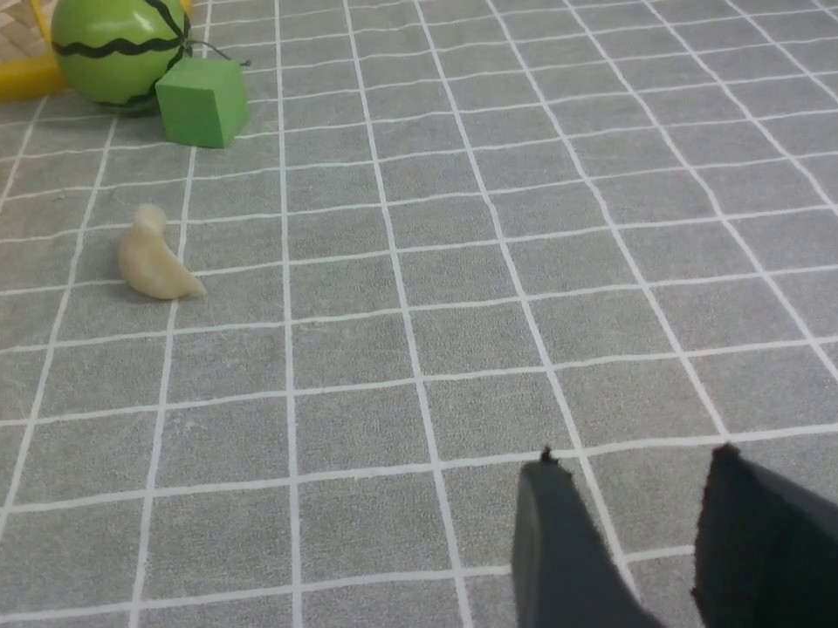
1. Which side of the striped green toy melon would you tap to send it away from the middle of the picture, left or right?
Right.
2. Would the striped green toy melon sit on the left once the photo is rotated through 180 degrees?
No.
